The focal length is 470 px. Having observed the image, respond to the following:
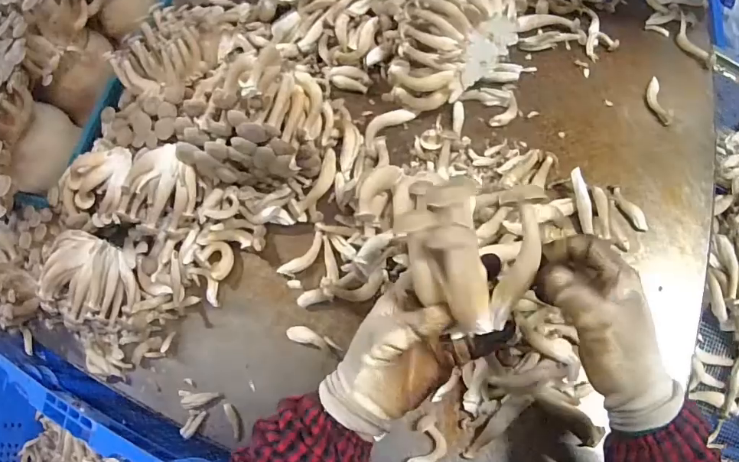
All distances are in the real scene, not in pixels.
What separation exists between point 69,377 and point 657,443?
72.9 centimetres

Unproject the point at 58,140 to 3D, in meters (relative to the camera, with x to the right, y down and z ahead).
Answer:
(-0.471, -0.151, 0.598)

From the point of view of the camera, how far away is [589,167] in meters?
0.541

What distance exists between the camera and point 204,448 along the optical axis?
0.528 m

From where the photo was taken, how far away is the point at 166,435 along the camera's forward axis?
1.768 feet

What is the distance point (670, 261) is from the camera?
0.482m

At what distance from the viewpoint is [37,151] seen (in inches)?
22.52

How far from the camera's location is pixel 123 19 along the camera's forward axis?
2.129 ft

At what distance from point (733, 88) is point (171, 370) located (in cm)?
106.2

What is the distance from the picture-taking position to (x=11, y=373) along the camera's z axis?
0.464m

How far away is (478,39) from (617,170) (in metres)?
0.236

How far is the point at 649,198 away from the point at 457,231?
362 mm

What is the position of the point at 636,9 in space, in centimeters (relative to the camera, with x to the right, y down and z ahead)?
(42.5, -37.5, 61.8)

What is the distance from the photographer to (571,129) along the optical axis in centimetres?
55.9

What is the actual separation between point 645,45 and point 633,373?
0.558 meters

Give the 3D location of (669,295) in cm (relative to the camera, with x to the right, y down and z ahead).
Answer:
(35.1, 6.6, 46.9)

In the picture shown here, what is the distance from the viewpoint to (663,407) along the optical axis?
0.855ft
